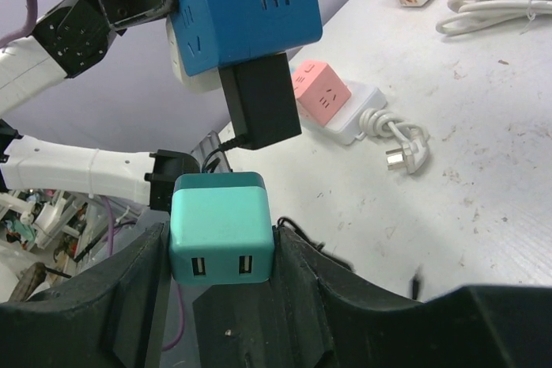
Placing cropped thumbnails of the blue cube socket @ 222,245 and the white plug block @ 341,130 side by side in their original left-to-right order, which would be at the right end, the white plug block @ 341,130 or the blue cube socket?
the white plug block
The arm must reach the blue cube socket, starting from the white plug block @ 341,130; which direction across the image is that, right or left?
left
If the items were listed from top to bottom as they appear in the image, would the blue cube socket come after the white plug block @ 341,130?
yes
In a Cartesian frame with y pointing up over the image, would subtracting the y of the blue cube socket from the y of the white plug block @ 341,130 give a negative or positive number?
positive
